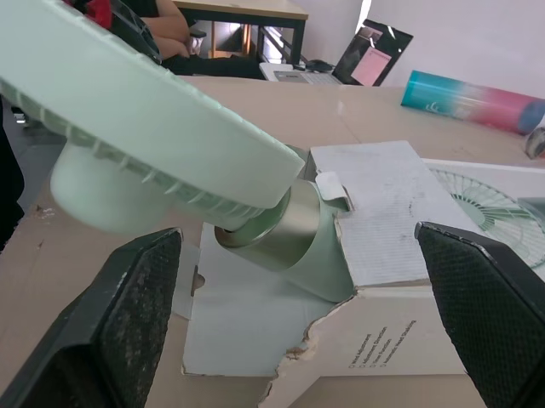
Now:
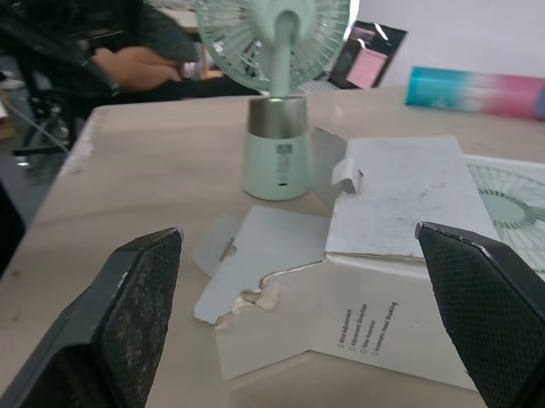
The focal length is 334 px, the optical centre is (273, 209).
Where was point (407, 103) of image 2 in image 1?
[402, 104]
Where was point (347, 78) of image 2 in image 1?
[352, 75]
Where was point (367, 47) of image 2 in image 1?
[374, 46]
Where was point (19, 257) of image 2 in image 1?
[44, 199]
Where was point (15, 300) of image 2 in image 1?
[43, 232]
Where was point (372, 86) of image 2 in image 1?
[373, 84]
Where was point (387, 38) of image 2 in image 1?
[393, 40]
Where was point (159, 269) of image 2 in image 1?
on the gripper
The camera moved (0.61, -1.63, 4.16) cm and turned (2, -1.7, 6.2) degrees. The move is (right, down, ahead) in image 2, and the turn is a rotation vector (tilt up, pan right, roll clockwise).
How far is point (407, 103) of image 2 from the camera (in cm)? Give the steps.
In image 1: (402, 104)
Lens distortion: small
Corrected for the turn = (402, 104) rotated by (-2, 1.7, -6.2) degrees = (400, 102)
Shift in x = 400 - 407 = -7 px, too small to triangulate
Depth ≈ 58.1 cm
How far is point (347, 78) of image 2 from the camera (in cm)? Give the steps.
In image 1: (352, 75)
Lens distortion: small
Corrected for the turn = (352, 75) rotated by (-2, 1.7, -6.2) degrees = (347, 79)
Shift in y = 79 - 78 = 1 px, too small to triangulate
Depth ≈ 94.2 cm
